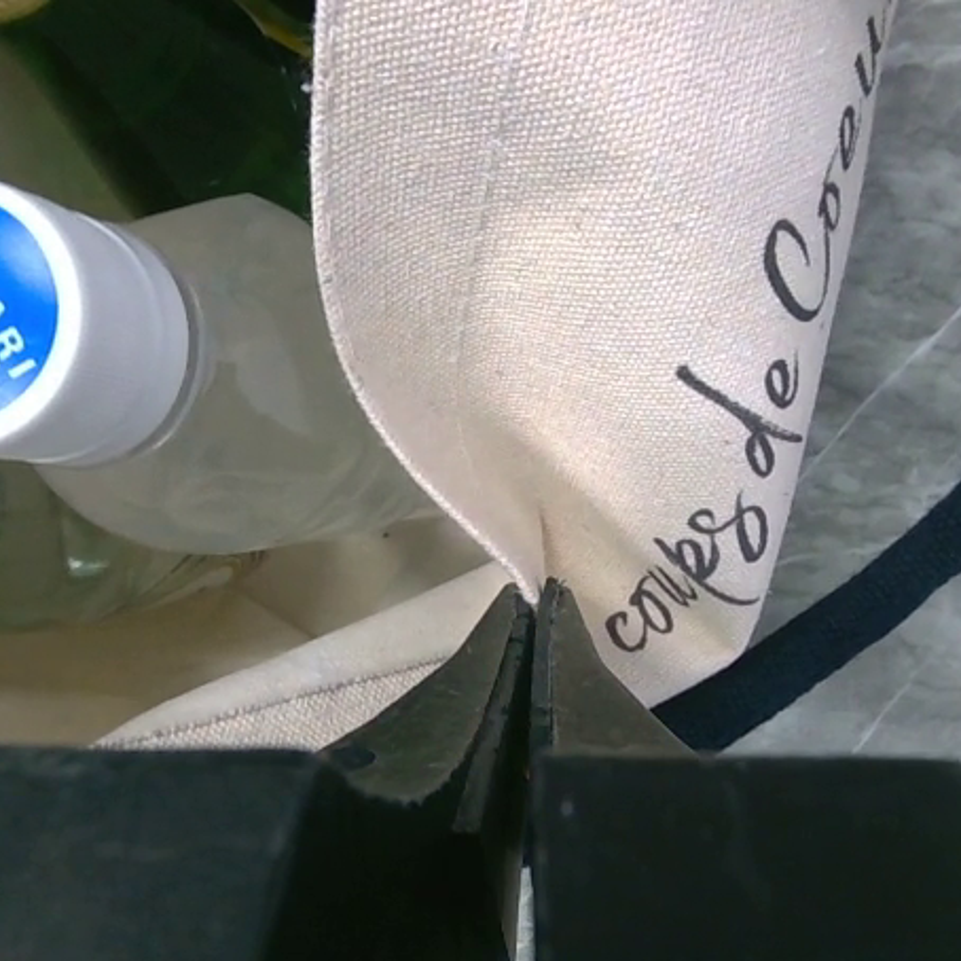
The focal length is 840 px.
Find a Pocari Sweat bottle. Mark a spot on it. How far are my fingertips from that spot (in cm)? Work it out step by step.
Where the fingertips would meet: at (537, 605), depth ≈ 14.9 cm
Pocari Sweat bottle: at (153, 360), depth ≈ 10.3 cm
Forward = object depth - fingertip depth = 10.3 - 14.9 = -4.6 cm
Right of the fingertips ≈ -4.6 cm
Down from the fingertips ≈ -3.6 cm
Total distance = √(forward² + right² + down²) = √((-4.6)² + (-4.6)² + (-3.6)²) = 7.4 cm
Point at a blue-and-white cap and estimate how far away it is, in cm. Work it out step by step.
Position in the image: (30, 327)
Edge pixels: (21, 457), (36, 197)
Apparent size = √((36 - 21)² + (457 - 197)²) = 260 px
Real size ≈ 2.9 cm
Depth = focal length × real size / apparent size = 840 × 2.9 / 260 = 9.4 cm
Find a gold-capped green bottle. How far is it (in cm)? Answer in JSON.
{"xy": [185, 94], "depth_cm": 16.3}
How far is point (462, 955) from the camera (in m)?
0.07
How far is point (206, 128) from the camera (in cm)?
17.1
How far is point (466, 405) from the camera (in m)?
0.13
